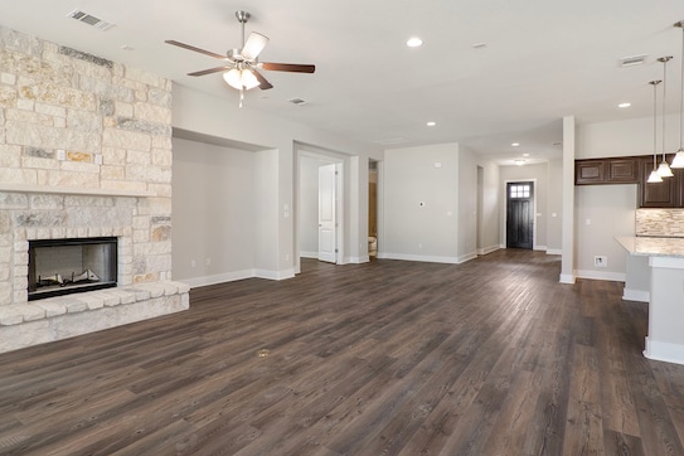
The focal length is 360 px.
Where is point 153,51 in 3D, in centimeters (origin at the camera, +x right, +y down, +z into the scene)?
(-210, -197, 403)

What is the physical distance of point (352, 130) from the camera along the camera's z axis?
7.75 metres

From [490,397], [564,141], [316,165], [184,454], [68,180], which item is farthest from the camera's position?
[316,165]

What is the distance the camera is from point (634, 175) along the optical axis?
627cm

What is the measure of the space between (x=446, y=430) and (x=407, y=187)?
310 inches

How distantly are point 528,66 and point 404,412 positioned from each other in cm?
402

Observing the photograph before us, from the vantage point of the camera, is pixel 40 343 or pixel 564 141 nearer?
pixel 40 343

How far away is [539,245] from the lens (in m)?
11.9

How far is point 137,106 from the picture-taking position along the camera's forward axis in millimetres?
4577

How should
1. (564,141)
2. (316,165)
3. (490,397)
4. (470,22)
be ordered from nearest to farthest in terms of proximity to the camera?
(490,397), (470,22), (564,141), (316,165)

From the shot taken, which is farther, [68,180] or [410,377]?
[68,180]

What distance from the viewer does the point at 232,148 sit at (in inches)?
261

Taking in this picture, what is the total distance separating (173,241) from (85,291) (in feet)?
5.52

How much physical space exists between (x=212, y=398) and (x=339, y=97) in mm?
4461

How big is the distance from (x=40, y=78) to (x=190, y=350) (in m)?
3.22

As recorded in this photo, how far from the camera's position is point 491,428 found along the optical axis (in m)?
2.15

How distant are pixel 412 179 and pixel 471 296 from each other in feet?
15.3

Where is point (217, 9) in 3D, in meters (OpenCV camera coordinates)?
(-1.09, -1.93, 3.17)

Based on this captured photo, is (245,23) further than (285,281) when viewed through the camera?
No

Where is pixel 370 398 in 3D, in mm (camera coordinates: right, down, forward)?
(201, 1165, 2509)

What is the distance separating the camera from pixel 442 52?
3.89 metres

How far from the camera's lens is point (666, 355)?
3.12m

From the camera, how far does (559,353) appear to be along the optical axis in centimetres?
328
